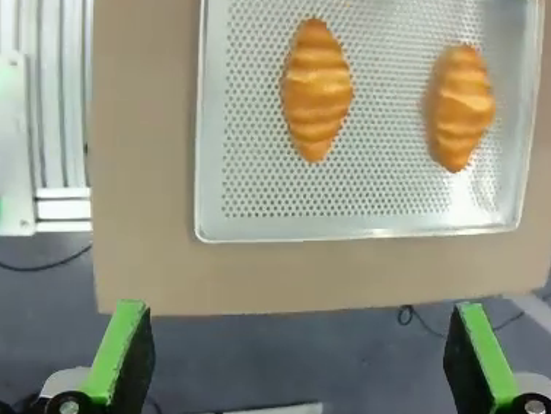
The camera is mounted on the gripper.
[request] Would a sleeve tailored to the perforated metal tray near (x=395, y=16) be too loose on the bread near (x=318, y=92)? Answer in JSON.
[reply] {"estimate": "yes"}
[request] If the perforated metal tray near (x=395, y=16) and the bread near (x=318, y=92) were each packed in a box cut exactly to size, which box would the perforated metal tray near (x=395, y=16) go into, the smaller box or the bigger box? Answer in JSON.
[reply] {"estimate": "the bigger box"}
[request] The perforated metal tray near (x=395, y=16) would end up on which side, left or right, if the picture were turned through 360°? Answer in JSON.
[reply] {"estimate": "right"}
